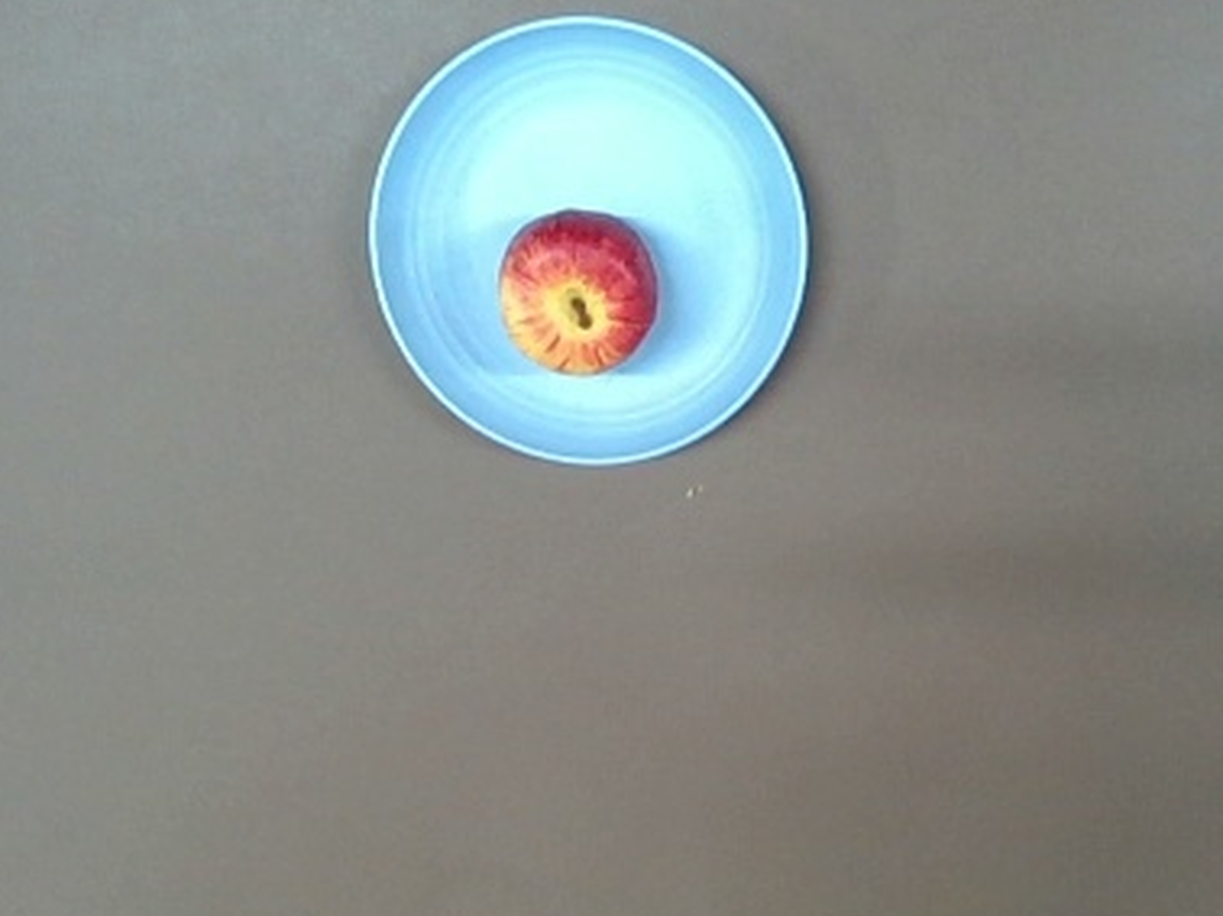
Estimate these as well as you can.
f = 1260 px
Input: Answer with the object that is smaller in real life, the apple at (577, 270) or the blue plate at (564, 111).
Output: apple
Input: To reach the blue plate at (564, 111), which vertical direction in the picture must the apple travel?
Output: up
